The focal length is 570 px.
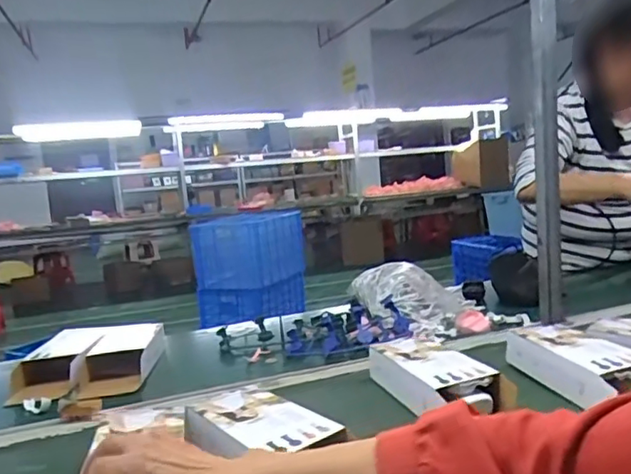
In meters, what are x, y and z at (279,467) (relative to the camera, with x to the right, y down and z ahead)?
(-0.026, 0.169, 0.416)

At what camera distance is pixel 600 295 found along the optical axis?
4.848ft

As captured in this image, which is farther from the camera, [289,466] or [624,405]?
[289,466]

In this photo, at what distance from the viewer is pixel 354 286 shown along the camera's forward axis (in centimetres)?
126.4

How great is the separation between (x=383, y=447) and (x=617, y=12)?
142.2 cm

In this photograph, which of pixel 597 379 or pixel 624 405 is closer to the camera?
pixel 624 405

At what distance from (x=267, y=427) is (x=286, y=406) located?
5.2cm

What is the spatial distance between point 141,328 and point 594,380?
2.419ft

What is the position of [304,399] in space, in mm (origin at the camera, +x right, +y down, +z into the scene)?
(-16, 242, 844)

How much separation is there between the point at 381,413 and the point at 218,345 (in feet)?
1.141

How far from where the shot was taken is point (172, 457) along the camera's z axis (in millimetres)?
432

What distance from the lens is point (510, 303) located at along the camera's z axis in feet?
3.928

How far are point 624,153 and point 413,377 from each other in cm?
99.2

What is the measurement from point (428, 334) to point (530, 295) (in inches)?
13.20

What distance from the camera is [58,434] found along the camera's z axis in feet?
2.468

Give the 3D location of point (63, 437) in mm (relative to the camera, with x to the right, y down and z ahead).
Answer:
(-330, 263, 741)

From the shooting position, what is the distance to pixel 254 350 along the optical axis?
1.014 m

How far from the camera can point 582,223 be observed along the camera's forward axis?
1.411 meters

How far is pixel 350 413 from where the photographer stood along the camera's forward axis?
0.837 meters

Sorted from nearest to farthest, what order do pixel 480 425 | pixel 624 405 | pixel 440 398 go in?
1. pixel 624 405
2. pixel 480 425
3. pixel 440 398

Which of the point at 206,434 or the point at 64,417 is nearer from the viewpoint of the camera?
the point at 206,434

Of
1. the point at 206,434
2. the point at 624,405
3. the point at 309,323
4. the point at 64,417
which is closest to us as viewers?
the point at 624,405

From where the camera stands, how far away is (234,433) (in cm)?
61.7
